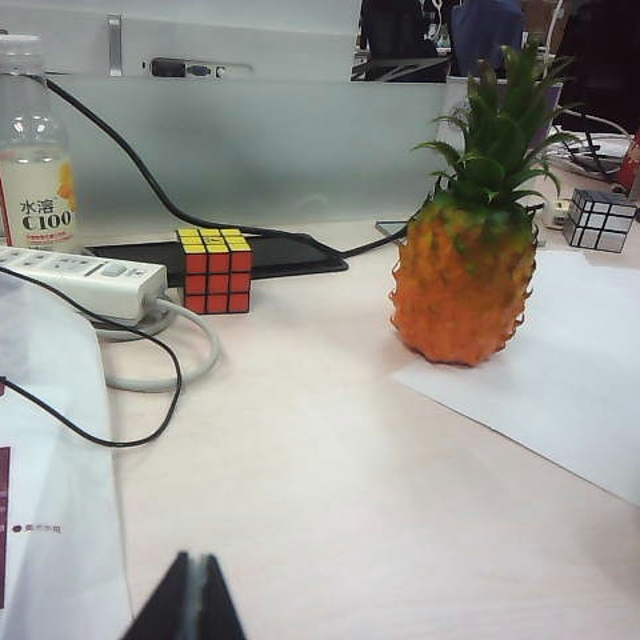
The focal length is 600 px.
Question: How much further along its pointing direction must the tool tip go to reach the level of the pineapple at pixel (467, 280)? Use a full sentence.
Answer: Along where the gripper points, the separation between its tips and the pineapple at pixel (467, 280) is 32.3 cm.

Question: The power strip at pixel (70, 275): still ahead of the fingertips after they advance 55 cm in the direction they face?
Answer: no

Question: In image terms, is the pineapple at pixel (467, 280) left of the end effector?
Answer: no

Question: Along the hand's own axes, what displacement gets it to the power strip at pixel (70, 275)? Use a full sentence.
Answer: Measured from the fingertips in the gripper's frame, the power strip at pixel (70, 275) lies 13.8 cm to the left, 11.6 cm down and 36.1 cm forward.

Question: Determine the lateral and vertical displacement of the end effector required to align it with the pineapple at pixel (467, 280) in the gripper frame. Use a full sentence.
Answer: The sideways and vertical offset from the gripper's axis to the pineapple at pixel (467, 280) is 15.5 cm to the right and 10.2 cm down.

